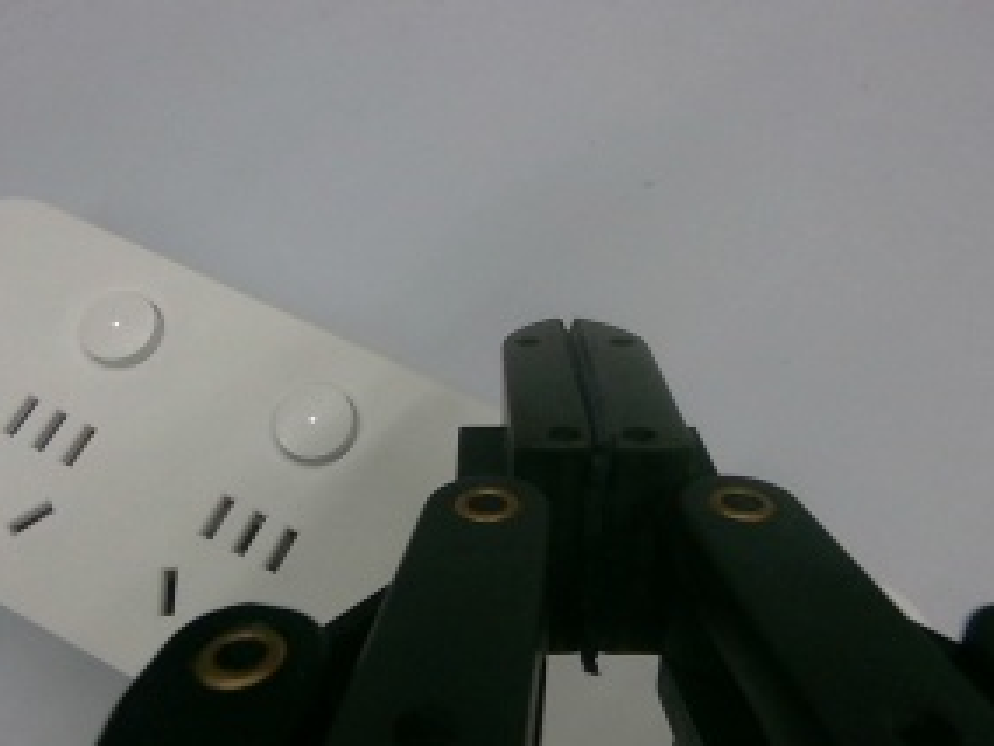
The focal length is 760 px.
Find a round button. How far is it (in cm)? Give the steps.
Pixel: (316, 422)
Edges: (274, 423), (355, 423)
Size in pixels = 355 - 274 = 81 px
Physical size ~ 1.5 cm
Distance from the camera = focal length * physical size / size in pixels = 760 * 1.5 / 81 = 14.1 cm
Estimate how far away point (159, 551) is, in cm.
13.0
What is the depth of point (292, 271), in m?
0.18
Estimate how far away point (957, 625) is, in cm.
15.5
